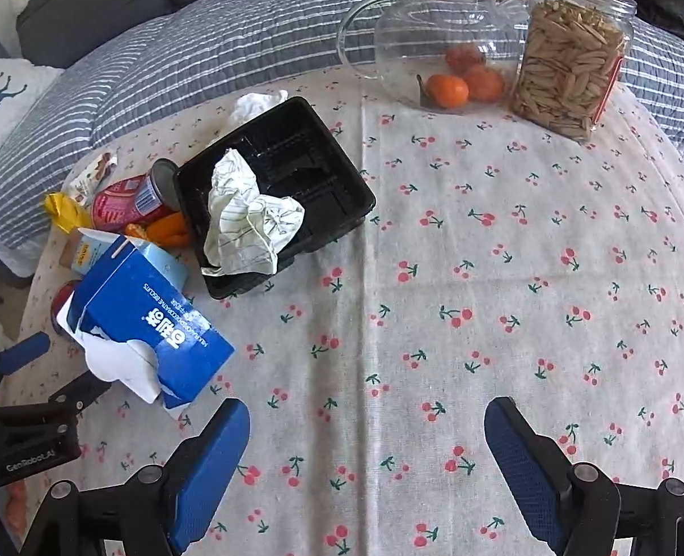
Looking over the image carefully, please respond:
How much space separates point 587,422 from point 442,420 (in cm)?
8.6

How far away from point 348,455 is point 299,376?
5.4 cm

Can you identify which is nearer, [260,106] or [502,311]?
[502,311]

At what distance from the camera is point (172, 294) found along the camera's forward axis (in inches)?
7.35

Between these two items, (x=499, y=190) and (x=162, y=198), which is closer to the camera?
(x=499, y=190)

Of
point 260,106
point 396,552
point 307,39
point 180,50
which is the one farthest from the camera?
point 180,50

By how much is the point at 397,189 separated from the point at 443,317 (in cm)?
10.1

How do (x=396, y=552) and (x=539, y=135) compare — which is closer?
(x=396, y=552)

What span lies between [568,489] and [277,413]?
0.530 ft

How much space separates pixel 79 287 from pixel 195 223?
0.294 ft

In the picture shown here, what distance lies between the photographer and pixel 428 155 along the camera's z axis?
0.835 ft

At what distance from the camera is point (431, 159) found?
0.827 ft

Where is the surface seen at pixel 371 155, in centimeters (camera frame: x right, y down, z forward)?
(2.2, -9.7, 26.4)

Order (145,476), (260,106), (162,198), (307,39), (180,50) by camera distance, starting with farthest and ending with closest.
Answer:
(180,50) → (307,39) → (260,106) → (162,198) → (145,476)

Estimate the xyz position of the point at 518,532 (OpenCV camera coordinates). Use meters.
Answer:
(0.088, 0.128, 0.126)

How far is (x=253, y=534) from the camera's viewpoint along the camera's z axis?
154mm

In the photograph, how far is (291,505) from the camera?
159 mm

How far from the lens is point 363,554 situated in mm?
137

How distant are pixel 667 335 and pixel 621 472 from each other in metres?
0.100

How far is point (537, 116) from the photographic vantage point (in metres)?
0.257

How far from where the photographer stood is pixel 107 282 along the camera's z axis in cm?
16.6

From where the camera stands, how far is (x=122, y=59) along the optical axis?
1.666 ft

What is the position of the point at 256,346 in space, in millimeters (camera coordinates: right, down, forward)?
(-54, 42, 210)
